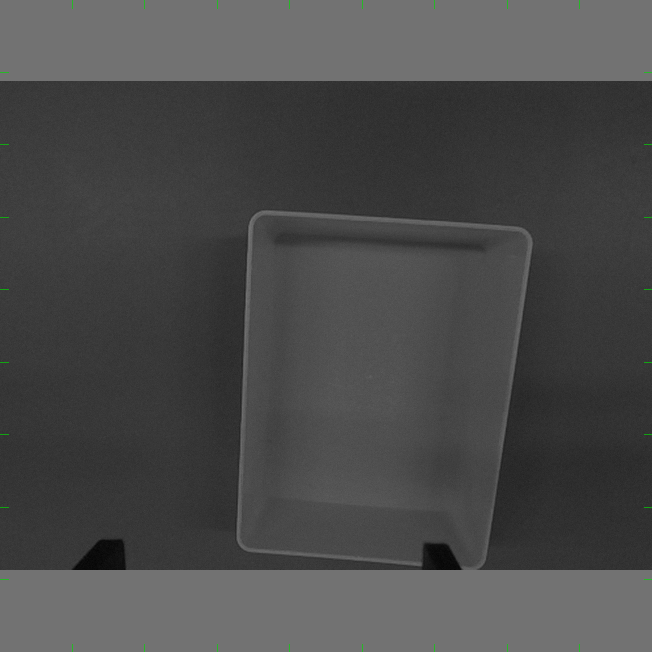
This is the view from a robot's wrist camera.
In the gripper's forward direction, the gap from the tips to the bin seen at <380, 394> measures 39.1 centimetres.
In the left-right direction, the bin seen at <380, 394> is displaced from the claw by 9.0 centimetres to the right.
